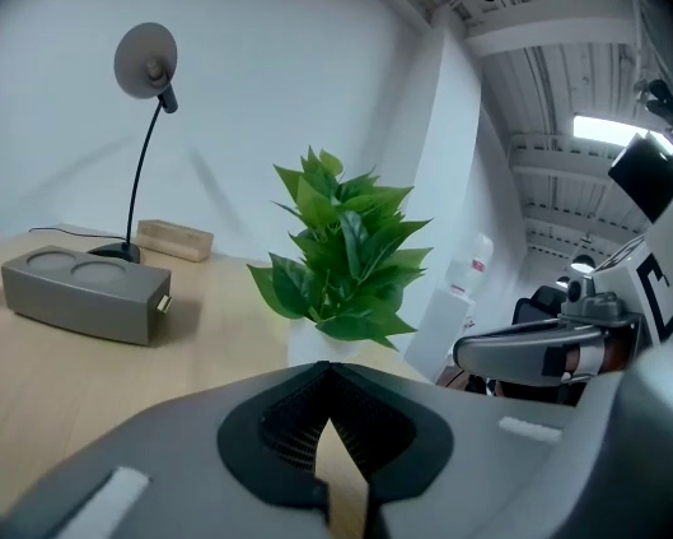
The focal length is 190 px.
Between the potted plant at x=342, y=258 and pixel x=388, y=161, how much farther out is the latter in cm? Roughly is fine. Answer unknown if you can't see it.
Approx. 71cm.

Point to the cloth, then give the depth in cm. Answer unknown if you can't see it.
unknown

